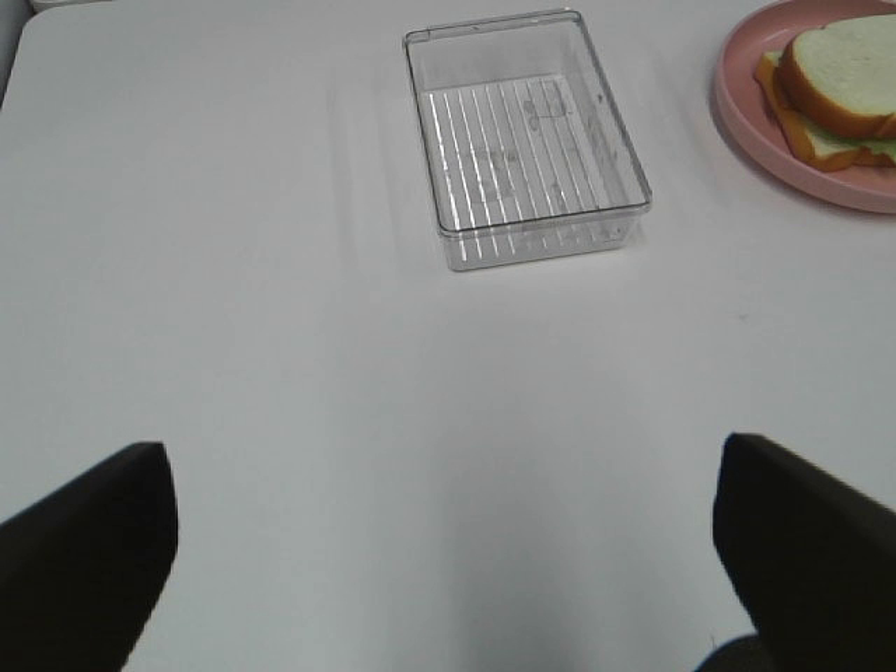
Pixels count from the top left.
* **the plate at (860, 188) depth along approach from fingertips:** 13.3 inches
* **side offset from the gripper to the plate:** 10.6 inches right
